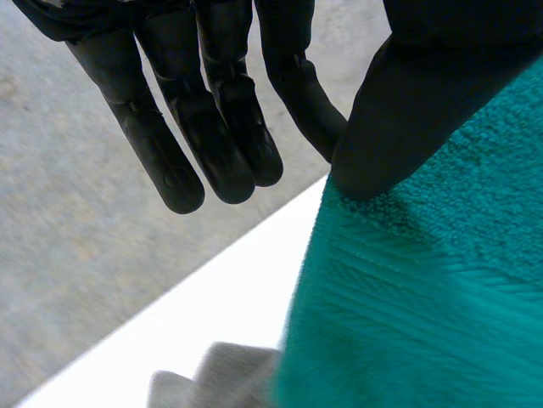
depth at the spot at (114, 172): 0.560 meters.
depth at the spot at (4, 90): 0.483 meters.
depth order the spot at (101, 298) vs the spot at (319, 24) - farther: The spot at (319, 24).
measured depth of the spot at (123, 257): 0.581 meters.
